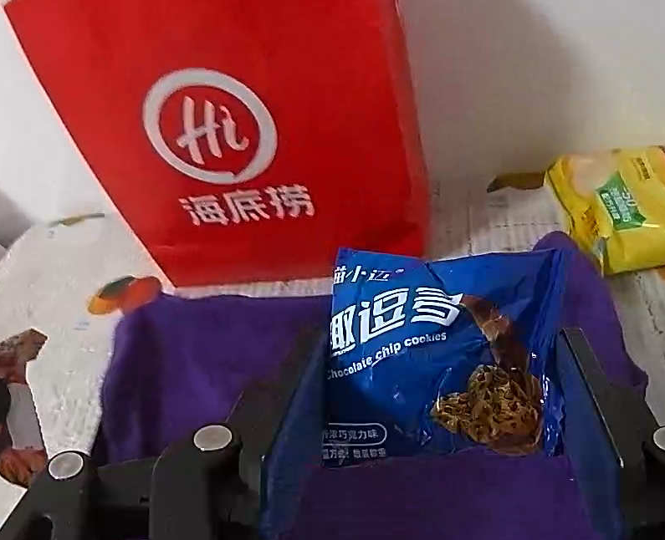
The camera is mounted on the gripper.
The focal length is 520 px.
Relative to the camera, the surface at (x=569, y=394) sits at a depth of 3.7 in.
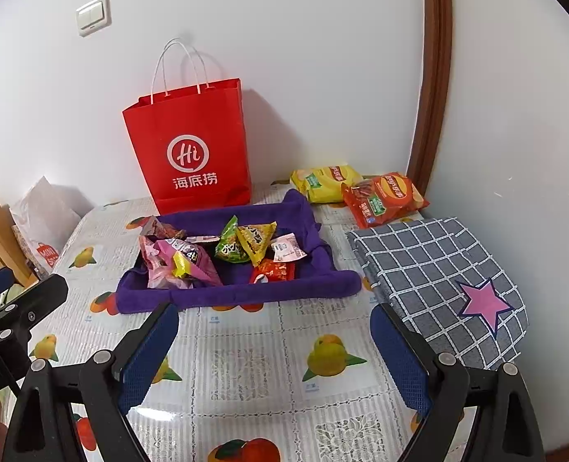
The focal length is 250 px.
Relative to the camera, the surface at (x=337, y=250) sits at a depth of 17.9 in.
